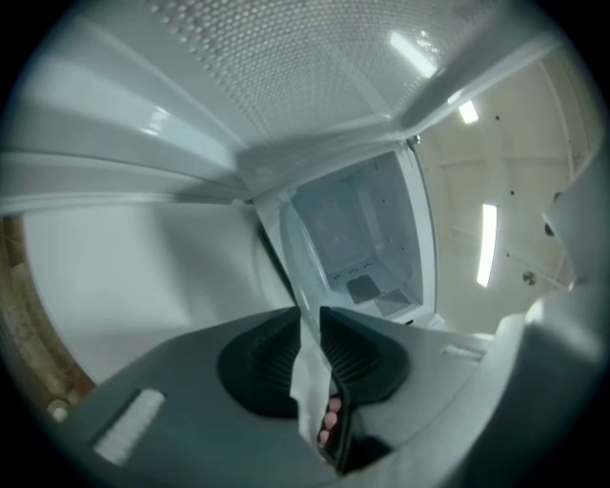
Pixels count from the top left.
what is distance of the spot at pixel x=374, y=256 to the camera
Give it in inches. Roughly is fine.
Seen from the camera, the spot at pixel x=374, y=256 lies at a depth of 16 inches.
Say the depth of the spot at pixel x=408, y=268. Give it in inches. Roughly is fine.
The range from the camera to the spot at pixel x=408, y=268 is 10 inches.
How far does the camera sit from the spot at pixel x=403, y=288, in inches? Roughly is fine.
The z-distance from the camera to the spot at pixel x=403, y=288 is 11 inches.
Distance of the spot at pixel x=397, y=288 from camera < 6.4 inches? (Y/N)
N
